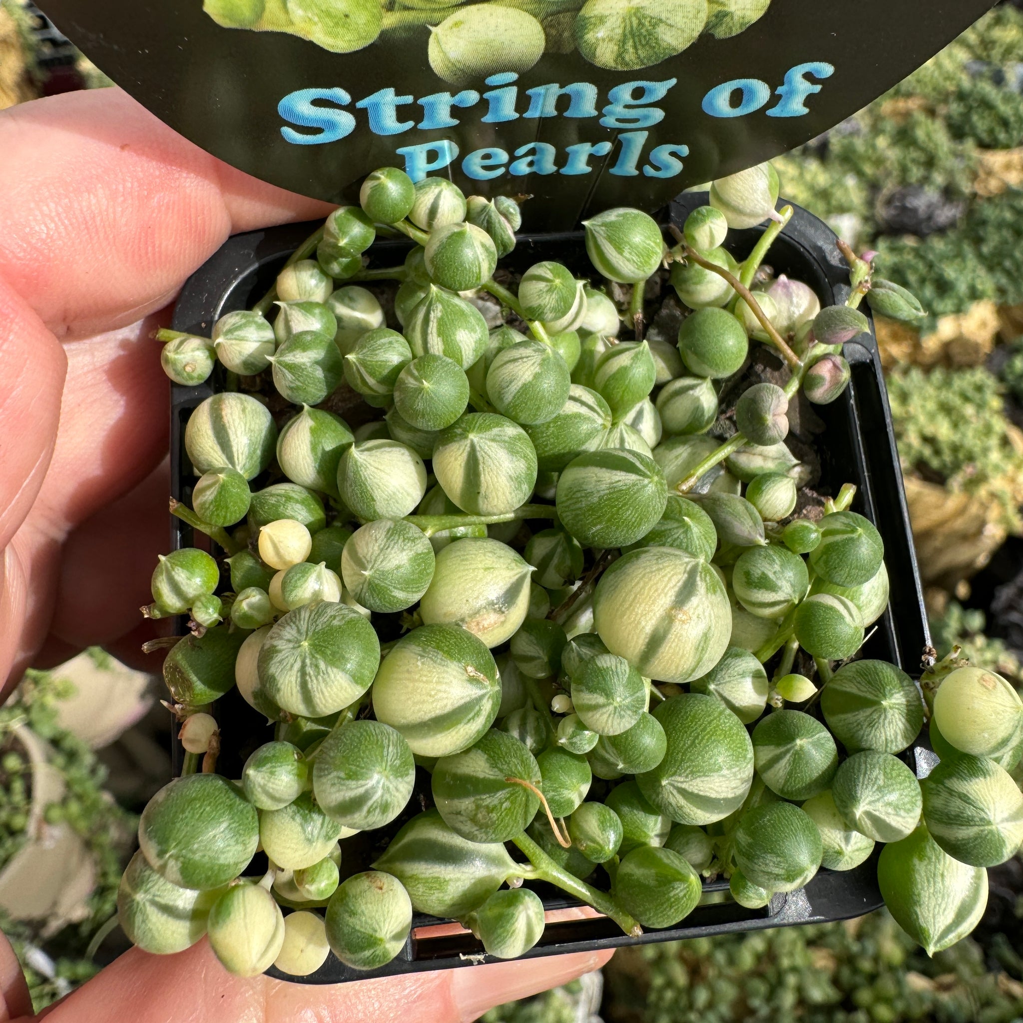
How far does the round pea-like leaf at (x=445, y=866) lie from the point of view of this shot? Estimated at 10.2 cm.
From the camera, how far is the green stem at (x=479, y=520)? Approximately 10.8 cm.
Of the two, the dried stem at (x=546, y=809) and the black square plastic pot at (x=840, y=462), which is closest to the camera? It's the dried stem.
